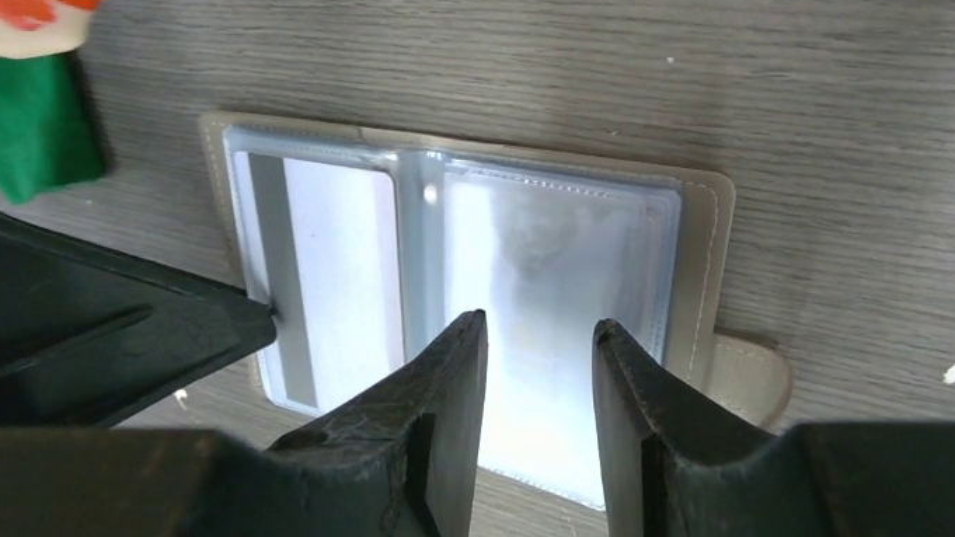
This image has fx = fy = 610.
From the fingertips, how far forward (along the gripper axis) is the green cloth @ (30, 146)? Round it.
8 cm
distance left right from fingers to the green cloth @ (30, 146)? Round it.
17 cm to the left
